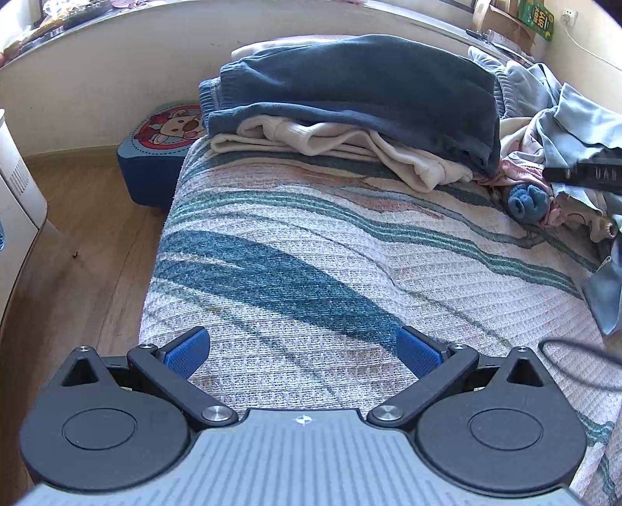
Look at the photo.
Input: distance from camera to the small rolled blue sock at pixel (526,202)? In centimetres, please. Roughly is fine.
Output: About 23 centimeters.
Input: Please tell me the depth of the pink cloth at pixel (516,169) as seen from the camera. In centimetres, please. Roughly is fine.
Output: About 25 centimeters.
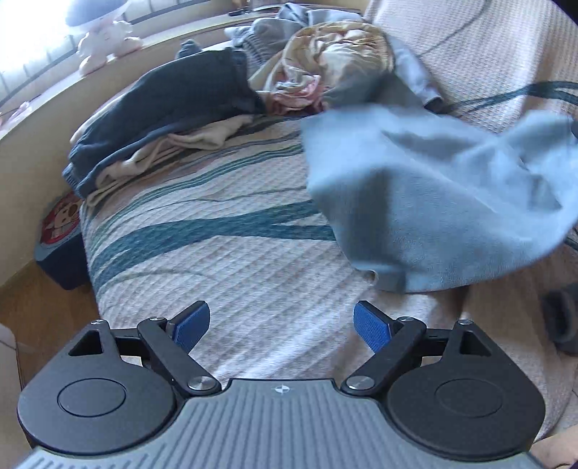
Input: distance from camera to the blue box at pixel (57,238)? In centimetres, please. Roughly is fine.
Output: About 51 centimeters.
Input: Please tell me the depth of the dark navy garment at pixel (162,112) as seen from the camera. In centimetres, please. Roughly is fine.
Output: About 33 centimeters.
